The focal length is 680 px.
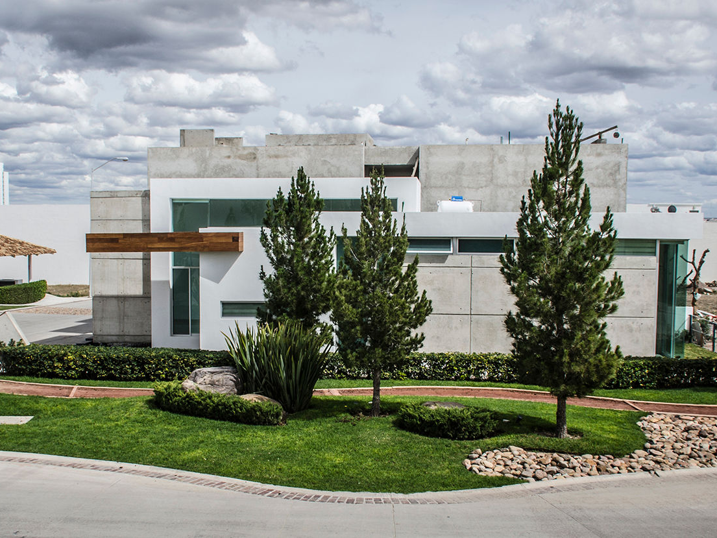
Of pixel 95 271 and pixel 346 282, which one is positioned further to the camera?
pixel 95 271

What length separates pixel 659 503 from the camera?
10267 millimetres

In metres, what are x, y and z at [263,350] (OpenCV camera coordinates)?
(-2.16, 1.84, 15.22)

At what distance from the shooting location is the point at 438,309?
21.4 metres

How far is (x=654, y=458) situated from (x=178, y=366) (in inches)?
470

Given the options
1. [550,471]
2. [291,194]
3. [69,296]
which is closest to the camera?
[550,471]

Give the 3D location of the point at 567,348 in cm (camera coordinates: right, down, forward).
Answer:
(376, 144, 1277)

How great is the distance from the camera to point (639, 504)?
1019cm

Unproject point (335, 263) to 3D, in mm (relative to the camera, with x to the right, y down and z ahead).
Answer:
(-741, -167, 21556)

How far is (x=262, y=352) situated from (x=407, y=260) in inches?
303

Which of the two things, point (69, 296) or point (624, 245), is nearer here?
point (624, 245)

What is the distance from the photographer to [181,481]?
34.4ft

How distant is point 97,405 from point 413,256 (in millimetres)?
10592

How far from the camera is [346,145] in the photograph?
26.4 metres

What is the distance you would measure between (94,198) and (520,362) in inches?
704

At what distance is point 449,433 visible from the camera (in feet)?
42.7

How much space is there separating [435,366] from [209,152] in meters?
11.8

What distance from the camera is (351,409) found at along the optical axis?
1534 cm

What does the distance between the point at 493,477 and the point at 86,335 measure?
22.5 meters

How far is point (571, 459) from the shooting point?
38.8ft

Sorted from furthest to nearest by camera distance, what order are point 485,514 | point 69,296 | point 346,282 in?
point 69,296 > point 346,282 > point 485,514

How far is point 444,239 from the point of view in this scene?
21.4 meters

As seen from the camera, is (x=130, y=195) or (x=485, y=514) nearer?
(x=485, y=514)
